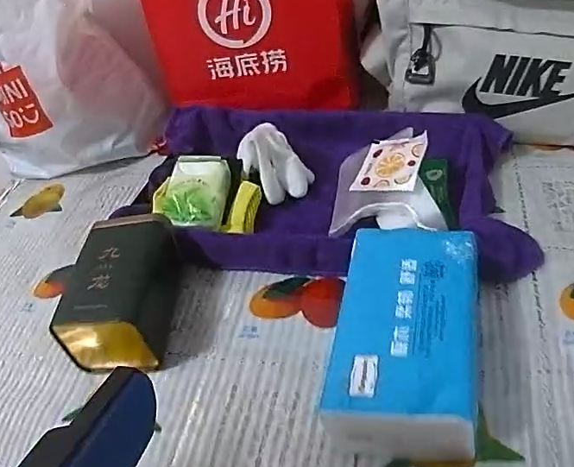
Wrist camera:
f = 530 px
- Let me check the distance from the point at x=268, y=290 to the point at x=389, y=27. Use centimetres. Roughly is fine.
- 32cm
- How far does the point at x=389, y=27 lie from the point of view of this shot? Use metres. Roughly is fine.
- 0.54m
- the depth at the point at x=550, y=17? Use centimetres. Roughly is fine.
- 47cm
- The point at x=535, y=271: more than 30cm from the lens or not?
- yes
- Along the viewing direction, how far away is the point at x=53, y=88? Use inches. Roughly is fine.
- 22in
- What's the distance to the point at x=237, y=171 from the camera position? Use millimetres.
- 516mm
